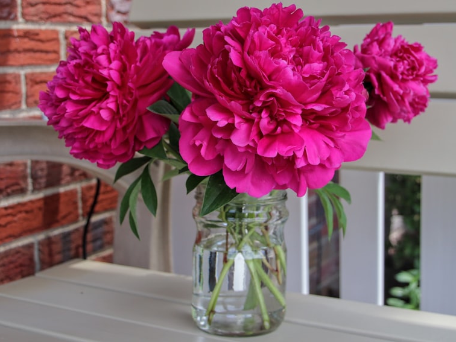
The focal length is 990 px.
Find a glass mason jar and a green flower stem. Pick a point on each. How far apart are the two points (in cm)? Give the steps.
Glass mason jar: pixel (240, 266), depth ≈ 98.9 cm
Green flower stem: pixel (259, 291), depth ≈ 98.8 cm
Gap across the image ≈ 3.1 cm
Depth gap = 98.9 - 98.8 = 0.1 cm
Total distance = √(gap across the image² + depth gap²) = √(3.1² + 0.1²) = 3.1 cm
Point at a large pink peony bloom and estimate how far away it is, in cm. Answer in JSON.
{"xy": [110, 93], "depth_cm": 89.6}
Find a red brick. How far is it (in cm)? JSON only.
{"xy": [12, 46], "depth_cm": 123.4}
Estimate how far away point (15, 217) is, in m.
1.261
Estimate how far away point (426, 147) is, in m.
1.165
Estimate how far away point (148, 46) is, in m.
0.924
